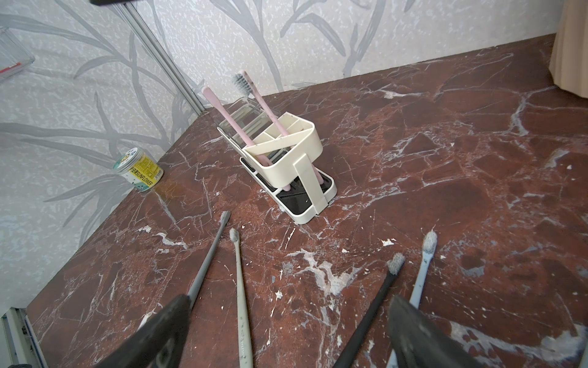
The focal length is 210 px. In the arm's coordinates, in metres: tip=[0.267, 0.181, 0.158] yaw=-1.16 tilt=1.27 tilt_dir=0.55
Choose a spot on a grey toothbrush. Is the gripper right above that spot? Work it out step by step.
Grey toothbrush: pixel (246, 351)
Going straight down, the gripper lands at: (350, 354)
Gap right in the image ≈ -0.111 m
Gap up in the image ≈ 0.007 m
Image right, in the arm's axes = (cos(yaw), sin(yaw)) = (cos(-1.16), sin(-1.16)) = (0.399, -0.917)
Image up, in the arm's axes = (-sin(yaw), cos(yaw)) = (0.917, 0.399)
Move = gap right · image right + gap up · image up = -0.111 · (0.399, -0.917) + 0.007 · (0.917, 0.399) = (-0.038, 0.105) m
New position = tip + move = (0.267, 0.181) + (-0.038, 0.105) = (0.229, 0.286) m
Distance to move = √((-0.038)² + 0.105²) = 0.112 m
Lined up (within 0.02 m)? 0.112 ≥ 0.02, so no
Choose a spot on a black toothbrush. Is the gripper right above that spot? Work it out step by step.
Black toothbrush: pixel (366, 321)
Going straight down, the gripper lands at: (350, 354)
Gap right in the image ≈ 0.020 m
Gap up in the image ≈ 0.024 m
Image right, in the arm's axes = (cos(yaw), sin(yaw)) = (cos(-1.16), sin(-1.16)) = (0.399, -0.917)
Image up, in the arm's axes = (-sin(yaw), cos(yaw)) = (0.917, 0.399)
Move = gap right · image right + gap up · image up = 0.020 · (0.399, -0.917) + 0.024 · (0.917, 0.399) = (0.030, -0.009) m
New position = tip + move = (0.267, 0.181) + (0.030, -0.009) = (0.297, 0.172) m
Distance to move = √(0.030² + (-0.009)²) = 0.031 m
Lined up (within 0.02 m)? 0.031 ≥ 0.02, so no
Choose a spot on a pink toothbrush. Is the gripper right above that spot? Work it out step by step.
Pink toothbrush: pixel (209, 97)
Going straight down, the gripper lands at: (350, 354)
Gap right in the image ≈ -0.077 m
Gap up in the image ≈ 0.191 m
Image right, in the arm's axes = (cos(yaw), sin(yaw)) = (cos(-1.16), sin(-1.16)) = (0.399, -0.917)
Image up, in the arm's axes = (-sin(yaw), cos(yaw)) = (0.917, 0.399)
Move = gap right · image right + gap up · image up = -0.077 · (0.399, -0.917) + 0.191 · (0.917, 0.399) = (0.144, 0.147) m
New position = tip + move = (0.267, 0.181) + (0.144, 0.147) = (0.411, 0.328) m
Distance to move = √(0.144² + 0.147²) = 0.206 m
Lined up (within 0.02 m)? 0.206 ≥ 0.02, so no
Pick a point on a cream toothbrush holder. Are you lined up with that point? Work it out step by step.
Cream toothbrush holder: pixel (292, 151)
Going straight down, the gripper lands at: (350, 354)
Gap right in the image ≈ -0.010 m
Gap up in the image ≈ 0.157 m
Image right, in the arm's axes = (cos(yaw), sin(yaw)) = (cos(-1.16), sin(-1.16)) = (0.399, -0.917)
Image up, in the arm's axes = (-sin(yaw), cos(yaw)) = (0.917, 0.399)
Move = gap right · image right + gap up · image up = -0.010 · (0.399, -0.917) + 0.157 · (0.917, 0.399) = (0.140, 0.072) m
New position = tip + move = (0.267, 0.181) + (0.140, 0.072) = (0.407, 0.253) m
Distance to move = √(0.140² + 0.072²) = 0.157 m
Lined up (within 0.02 m)? 0.157 ≥ 0.02, so no
